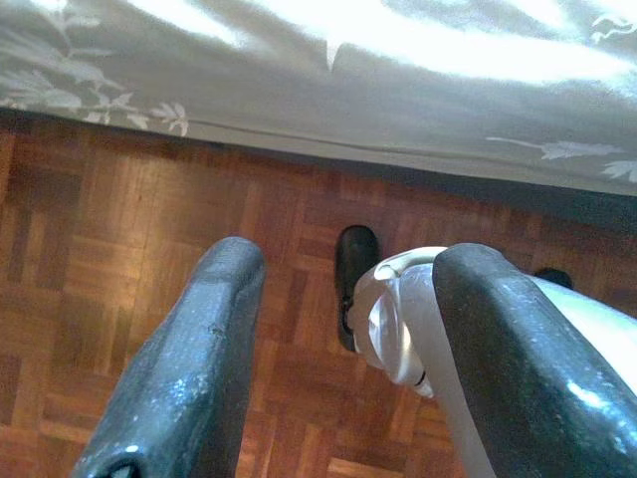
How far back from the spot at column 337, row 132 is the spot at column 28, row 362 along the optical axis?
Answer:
34.9 centimetres
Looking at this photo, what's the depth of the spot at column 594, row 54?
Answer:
22.7 centimetres
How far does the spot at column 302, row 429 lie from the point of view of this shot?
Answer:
70.1 centimetres
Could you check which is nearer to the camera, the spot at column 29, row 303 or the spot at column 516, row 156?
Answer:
the spot at column 516, row 156
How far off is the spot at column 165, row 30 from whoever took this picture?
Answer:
26.7 centimetres
